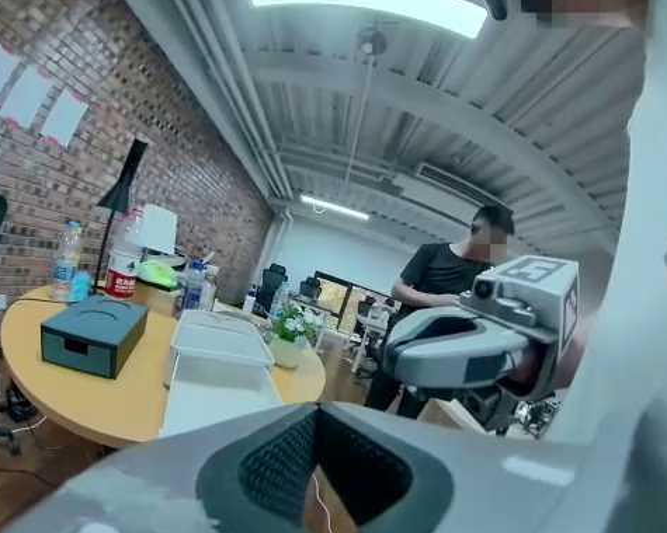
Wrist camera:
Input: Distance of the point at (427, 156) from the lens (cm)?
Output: 242.6 cm
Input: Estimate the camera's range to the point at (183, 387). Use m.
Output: 0.271 m
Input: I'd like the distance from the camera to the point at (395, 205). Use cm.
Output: 360.0 cm
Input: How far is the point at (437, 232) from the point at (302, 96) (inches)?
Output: 125.3 in
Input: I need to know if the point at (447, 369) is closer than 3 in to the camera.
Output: No
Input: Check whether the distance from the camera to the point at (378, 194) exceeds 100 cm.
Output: Yes
